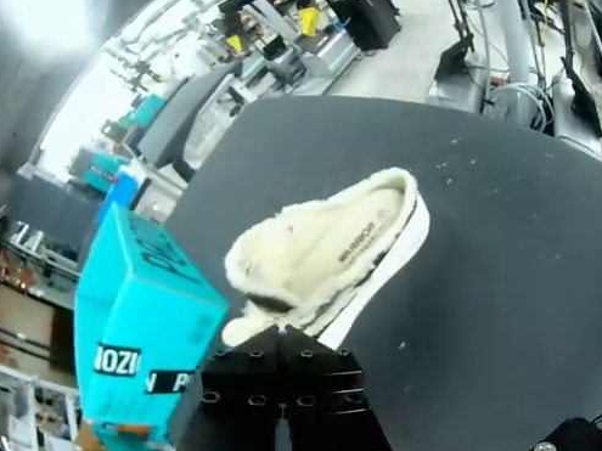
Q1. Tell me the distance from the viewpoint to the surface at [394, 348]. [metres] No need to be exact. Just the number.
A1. 0.21

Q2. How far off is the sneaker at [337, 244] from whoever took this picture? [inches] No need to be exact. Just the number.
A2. 9

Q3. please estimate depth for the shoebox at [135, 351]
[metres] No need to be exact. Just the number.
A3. 0.25

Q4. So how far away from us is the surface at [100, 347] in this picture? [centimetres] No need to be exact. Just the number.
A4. 22

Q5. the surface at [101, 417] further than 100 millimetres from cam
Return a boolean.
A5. True

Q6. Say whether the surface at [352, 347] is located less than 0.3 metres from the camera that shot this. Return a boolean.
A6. True

